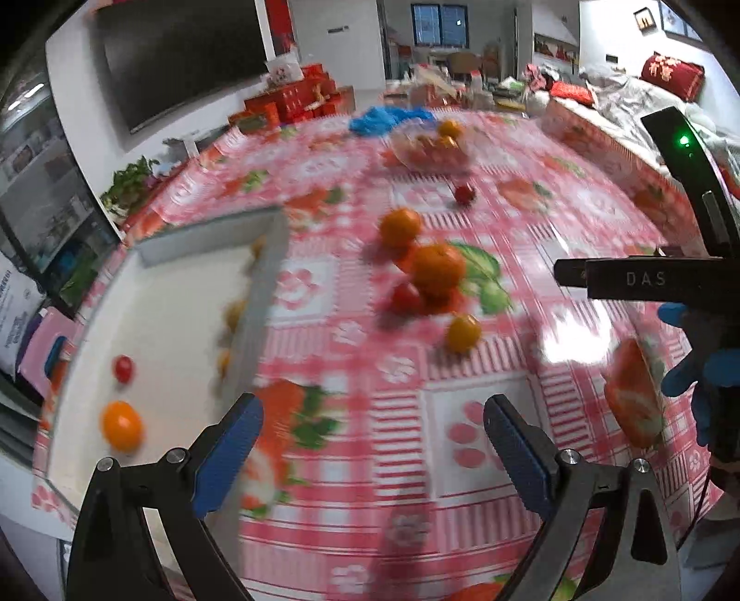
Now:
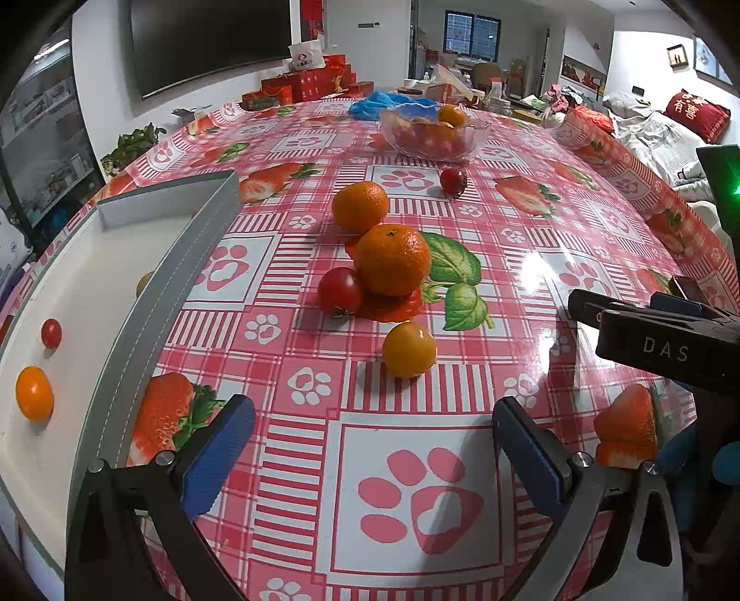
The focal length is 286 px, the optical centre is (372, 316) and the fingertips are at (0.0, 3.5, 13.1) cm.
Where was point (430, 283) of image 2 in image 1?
[465, 282]
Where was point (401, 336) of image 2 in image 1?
[456, 325]
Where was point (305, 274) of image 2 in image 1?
[369, 287]
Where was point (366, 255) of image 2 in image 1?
[419, 269]
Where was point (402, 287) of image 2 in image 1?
[448, 289]
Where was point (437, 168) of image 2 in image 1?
[447, 181]
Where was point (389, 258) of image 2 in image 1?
[439, 270]
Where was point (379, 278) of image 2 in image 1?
[431, 284]
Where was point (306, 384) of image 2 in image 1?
[394, 368]
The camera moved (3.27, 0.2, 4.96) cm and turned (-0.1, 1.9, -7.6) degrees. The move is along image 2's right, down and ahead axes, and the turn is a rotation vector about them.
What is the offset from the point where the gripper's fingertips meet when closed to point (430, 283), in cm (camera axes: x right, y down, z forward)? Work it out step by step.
Same point in image 1: (465, 282)
Lens distortion: too large to triangulate
Depth: about 16.0 cm
Right of the camera = (x - centre x) * depth / focal length = (430 - 372) * 16.0 / 286 = 3.2 cm
Down from the camera = (y - centre y) * depth / focal length = (283 - 316) * 16.0 / 286 = -1.8 cm
Offset = (right, down, depth) - fingertips = (3.2, -1.8, 16.0) - (0.0, 3.5, 13.1) = (3.2, -5.3, 2.9) cm
Between the fingers? no
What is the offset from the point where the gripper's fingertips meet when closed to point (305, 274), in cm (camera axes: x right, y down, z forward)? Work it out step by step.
Same point in image 1: (369, 287)
Lens distortion: small
Corrected for the turn = (369, 287) rotated by (0.1, -1.9, 7.6) degrees = (363, 286)
Parallax in x = 363 - 305 = 58 px
Pixels from centre = 363 - 372 = -9 px
Depth = (focal length * move right - pixels from centre * move ahead) / parallax = (286 * 3.27 - (-9) * 4.96) / 58 = (935.22 - (-44.64)) / 58 = 979.86 / 58 = 16.9 cm
Right of the camera: about -4.1 cm
Down from the camera: about -2.6 cm
Offset = (right, down, depth) - fingertips = (-4.1, -2.6, 16.9) - (0.0, 3.5, 13.1) = (-4.1, -6.1, 3.8) cm
Between the fingers? no
